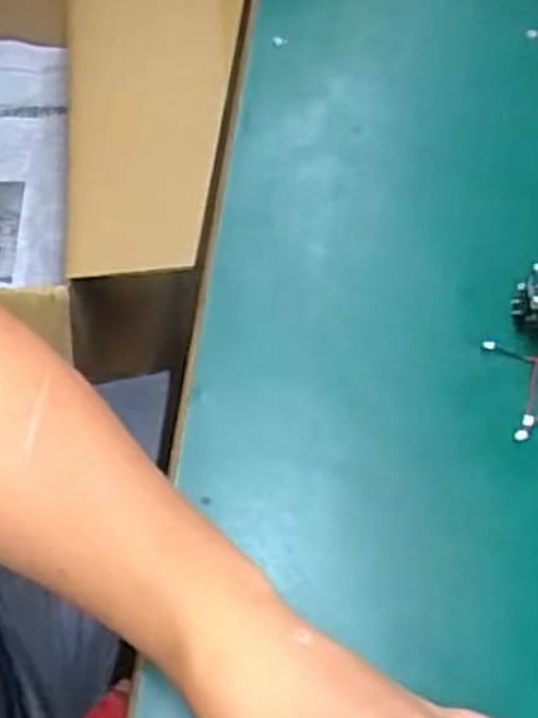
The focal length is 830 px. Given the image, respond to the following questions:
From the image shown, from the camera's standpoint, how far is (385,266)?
45.9cm

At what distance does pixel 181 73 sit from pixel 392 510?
49.1cm

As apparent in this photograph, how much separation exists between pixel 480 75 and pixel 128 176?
38.6 cm

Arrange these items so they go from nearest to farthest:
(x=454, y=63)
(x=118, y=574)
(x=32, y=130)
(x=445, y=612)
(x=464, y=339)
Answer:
(x=118, y=574) → (x=445, y=612) → (x=464, y=339) → (x=454, y=63) → (x=32, y=130)

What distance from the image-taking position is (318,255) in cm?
46.2

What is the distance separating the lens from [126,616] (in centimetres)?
33.4

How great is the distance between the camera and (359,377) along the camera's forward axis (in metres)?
0.440

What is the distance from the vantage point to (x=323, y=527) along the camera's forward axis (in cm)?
40.6

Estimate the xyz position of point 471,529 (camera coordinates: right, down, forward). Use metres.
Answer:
(0.094, 0.079, 0.410)

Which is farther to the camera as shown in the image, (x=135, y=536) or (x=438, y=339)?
(x=438, y=339)

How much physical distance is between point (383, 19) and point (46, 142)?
0.379 m

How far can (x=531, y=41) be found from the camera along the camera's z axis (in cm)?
52.6

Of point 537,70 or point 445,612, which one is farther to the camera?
point 537,70

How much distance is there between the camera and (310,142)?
489mm

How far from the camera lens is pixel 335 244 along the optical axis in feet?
1.526

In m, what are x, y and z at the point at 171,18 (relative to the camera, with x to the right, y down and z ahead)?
(-0.088, -0.307, 0.721)

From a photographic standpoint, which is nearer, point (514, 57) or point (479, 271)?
point (479, 271)

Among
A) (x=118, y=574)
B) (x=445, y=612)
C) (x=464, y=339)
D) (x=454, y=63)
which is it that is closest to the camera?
(x=118, y=574)

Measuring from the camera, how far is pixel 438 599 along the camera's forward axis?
39.7cm

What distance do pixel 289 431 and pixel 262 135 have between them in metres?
0.185

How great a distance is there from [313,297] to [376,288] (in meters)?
0.034

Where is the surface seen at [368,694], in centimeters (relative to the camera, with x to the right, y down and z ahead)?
(3.5, 12.3, 32.0)

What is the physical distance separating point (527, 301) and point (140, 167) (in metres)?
0.446
